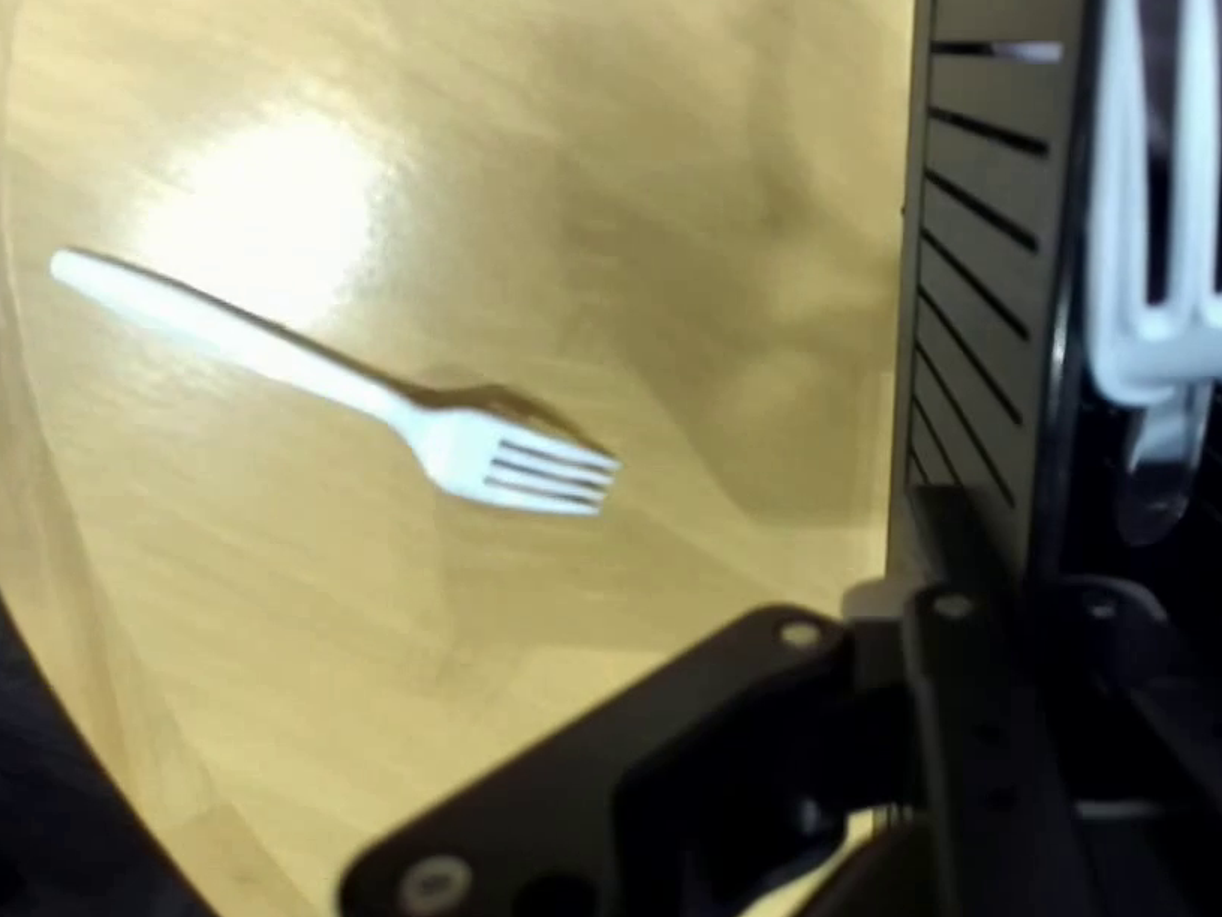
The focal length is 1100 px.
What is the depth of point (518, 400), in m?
0.31
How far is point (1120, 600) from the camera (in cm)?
12.9
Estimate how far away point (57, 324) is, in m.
0.30
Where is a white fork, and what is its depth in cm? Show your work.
Pixel: (497, 463)
Endpoints: (81, 293), (600, 504)
Apparent size = sqrt((600 - 81)**2 + (504 - 293)**2) = 560 px
Physical size ~ 15.1 cm
Distance = focal length * physical size / apparent size = 1100 * 15.1 / 560 = 29.7 cm
